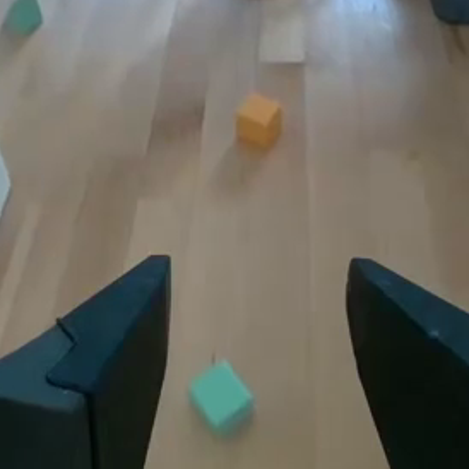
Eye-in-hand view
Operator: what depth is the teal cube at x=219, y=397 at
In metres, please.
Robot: Depth: 0.341 m.
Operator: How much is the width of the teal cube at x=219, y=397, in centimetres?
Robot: Approximately 3.2 cm.
